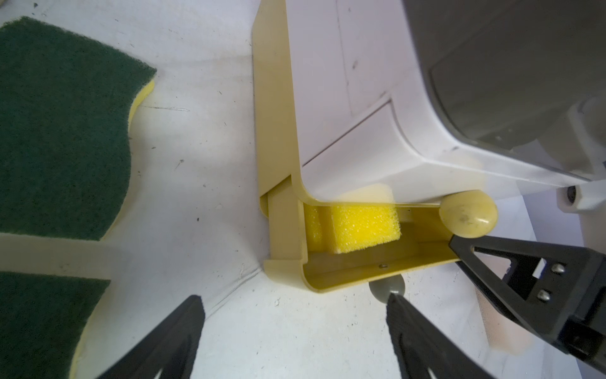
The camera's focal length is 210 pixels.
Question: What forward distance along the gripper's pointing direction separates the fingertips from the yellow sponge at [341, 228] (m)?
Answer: 0.057 meters or so.

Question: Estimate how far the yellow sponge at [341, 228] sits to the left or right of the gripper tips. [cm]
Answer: Estimate: 3.0 centimeters to the right.

